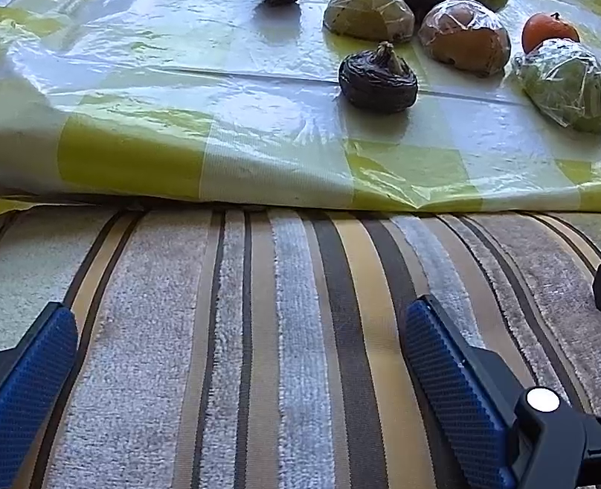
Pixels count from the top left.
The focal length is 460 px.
Operator: Which object, the spot at (x=366, y=243) or the spot at (x=65, y=81), has more distance to the camera?
Robot: the spot at (x=65, y=81)
Operator: From the viewpoint of this shot, is the spot at (x=467, y=91) under 100 millimetres away? True or false?
Robot: false
Operator: The spot at (x=380, y=106) from the spot at (x=106, y=262), distance?
Robot: 143 millimetres
Operator: What is the depth value of the spot at (x=106, y=262)?
Robot: 143 millimetres
